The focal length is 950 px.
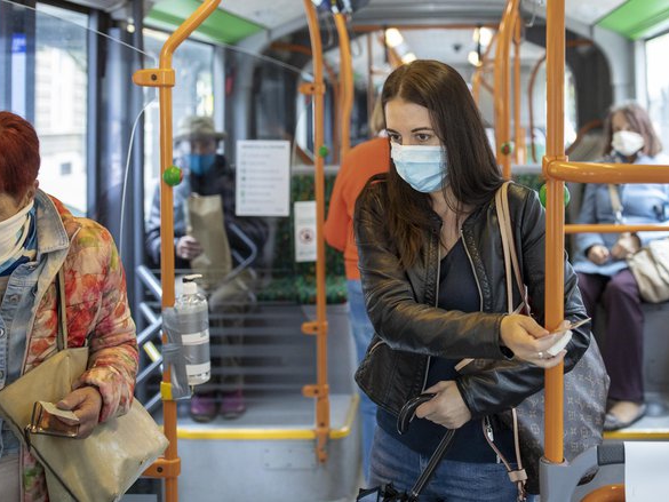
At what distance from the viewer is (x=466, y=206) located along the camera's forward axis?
1872mm

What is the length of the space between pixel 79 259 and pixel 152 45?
86.2 inches

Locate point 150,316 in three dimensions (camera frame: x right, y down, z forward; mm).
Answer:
(-755, 267, 3895)

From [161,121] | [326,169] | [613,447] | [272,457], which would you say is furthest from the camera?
[326,169]

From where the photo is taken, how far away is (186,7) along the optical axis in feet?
13.1

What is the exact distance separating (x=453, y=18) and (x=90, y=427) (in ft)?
21.7

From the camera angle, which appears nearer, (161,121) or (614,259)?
(161,121)

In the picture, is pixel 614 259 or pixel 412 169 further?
pixel 614 259

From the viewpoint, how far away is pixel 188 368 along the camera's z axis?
2.48 meters

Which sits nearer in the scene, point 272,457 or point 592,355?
point 592,355

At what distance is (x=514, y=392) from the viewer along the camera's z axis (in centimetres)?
178

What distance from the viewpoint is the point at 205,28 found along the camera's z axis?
5.10m

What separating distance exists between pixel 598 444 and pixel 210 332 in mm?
2784

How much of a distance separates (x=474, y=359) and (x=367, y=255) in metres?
0.29

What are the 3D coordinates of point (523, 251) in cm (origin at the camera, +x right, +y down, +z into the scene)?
(36, 0, 182)

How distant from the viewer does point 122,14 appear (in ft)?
11.6

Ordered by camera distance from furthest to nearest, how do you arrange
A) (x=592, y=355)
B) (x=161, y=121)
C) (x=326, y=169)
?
(x=326, y=169) > (x=161, y=121) > (x=592, y=355)

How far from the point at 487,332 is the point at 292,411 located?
9.51ft

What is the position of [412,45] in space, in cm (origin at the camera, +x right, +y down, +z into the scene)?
(77, -203, 936)

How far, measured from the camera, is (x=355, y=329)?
3.83 m

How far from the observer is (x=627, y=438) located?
417 centimetres

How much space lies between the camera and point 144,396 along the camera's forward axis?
12.2ft

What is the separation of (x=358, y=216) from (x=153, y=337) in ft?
7.52
